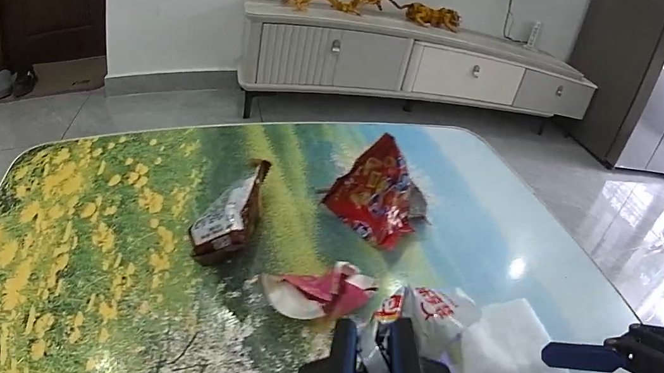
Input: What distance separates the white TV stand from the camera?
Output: It's roughly 127 cm from the lens.
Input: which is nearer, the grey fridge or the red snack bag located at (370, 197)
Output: The red snack bag is closest.
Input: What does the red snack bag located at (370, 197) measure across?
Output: It measures about 6 cm.
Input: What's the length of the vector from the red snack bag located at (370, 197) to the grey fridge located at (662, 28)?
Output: It comes to 206 cm.
